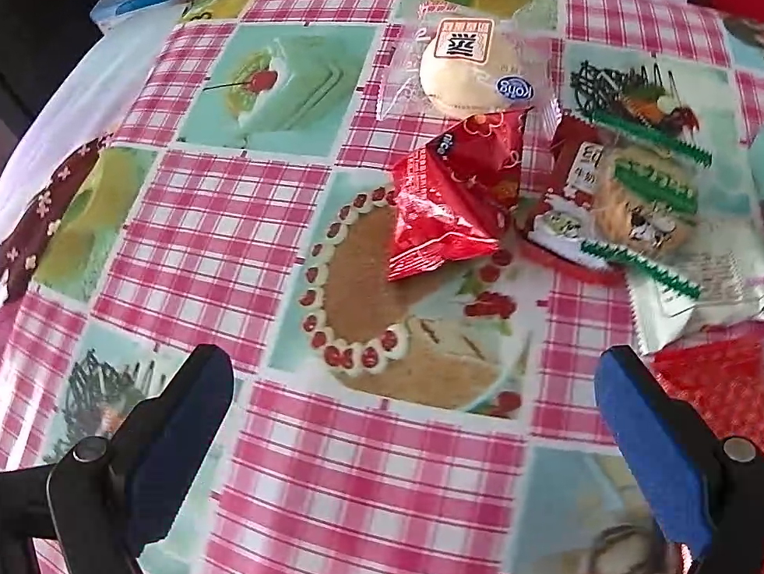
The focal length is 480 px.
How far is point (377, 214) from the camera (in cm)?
24.8
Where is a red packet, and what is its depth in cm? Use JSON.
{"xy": [458, 187], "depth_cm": 19.0}
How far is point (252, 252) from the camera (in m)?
0.24
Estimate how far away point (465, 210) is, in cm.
18.5
